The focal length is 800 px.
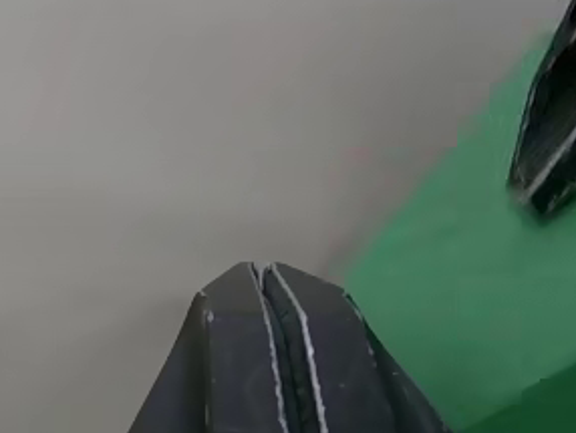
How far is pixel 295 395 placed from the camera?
2.63 inches

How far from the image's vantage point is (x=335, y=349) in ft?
0.231

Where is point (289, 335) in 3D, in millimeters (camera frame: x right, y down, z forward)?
(0, 11, 72)

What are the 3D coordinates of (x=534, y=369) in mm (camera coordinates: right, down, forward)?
(28, 17, 93)

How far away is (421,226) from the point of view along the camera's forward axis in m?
0.118

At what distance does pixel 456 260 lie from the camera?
0.109m

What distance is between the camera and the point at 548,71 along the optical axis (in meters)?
0.110

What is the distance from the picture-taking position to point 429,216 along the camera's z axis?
0.386 ft

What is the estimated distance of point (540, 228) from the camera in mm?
103

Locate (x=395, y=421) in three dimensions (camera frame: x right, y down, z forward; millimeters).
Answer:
(9, 17, 65)

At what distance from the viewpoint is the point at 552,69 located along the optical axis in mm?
110

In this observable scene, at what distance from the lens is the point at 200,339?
0.070m
